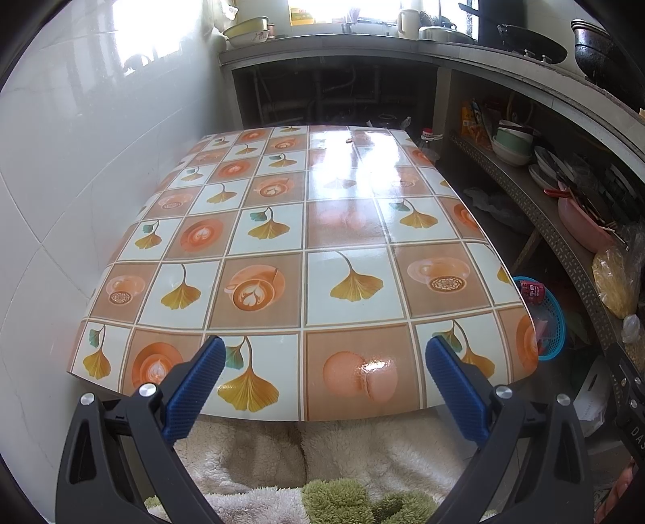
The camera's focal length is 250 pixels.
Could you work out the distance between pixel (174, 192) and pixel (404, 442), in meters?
Looks like 0.520 metres.
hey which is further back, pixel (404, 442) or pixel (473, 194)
Pixel (473, 194) sits farther back.
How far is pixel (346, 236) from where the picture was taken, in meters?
Pixel (346, 236) sits about 0.287 metres away.
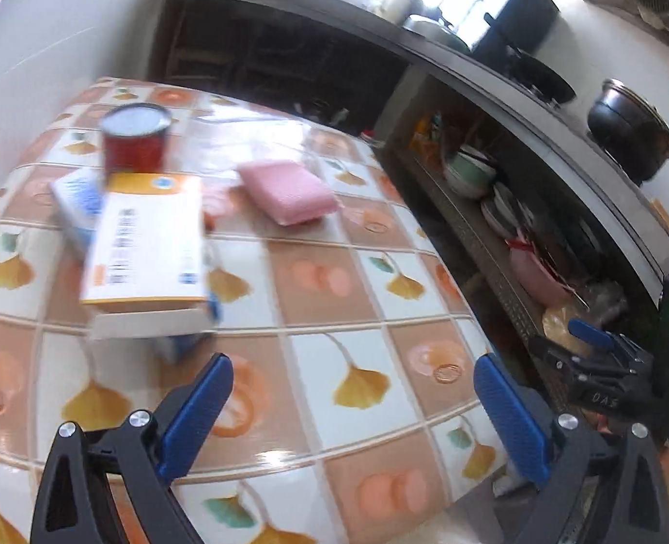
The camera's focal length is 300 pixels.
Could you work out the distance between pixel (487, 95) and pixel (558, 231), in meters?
Looks like 0.511 metres.
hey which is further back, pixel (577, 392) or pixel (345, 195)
Pixel (345, 195) sits farther back.
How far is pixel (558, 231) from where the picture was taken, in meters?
Pixel (558, 231) sits about 0.786 metres away.
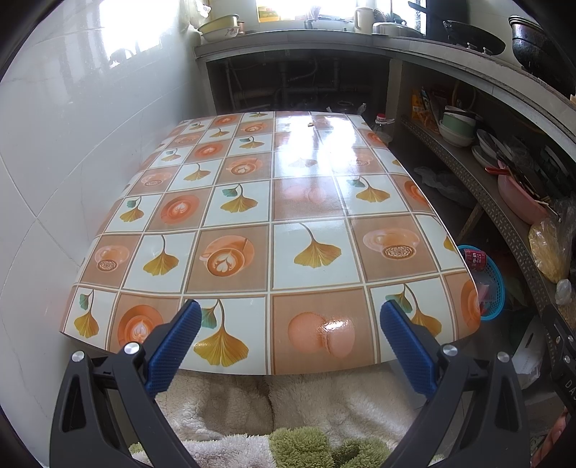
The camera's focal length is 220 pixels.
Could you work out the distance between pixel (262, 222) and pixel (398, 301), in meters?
Looks like 0.184 metres.
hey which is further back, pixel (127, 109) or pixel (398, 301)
Pixel (127, 109) sits farther back.
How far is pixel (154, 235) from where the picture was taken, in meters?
Pixel (154, 235) sits about 0.276 metres away.
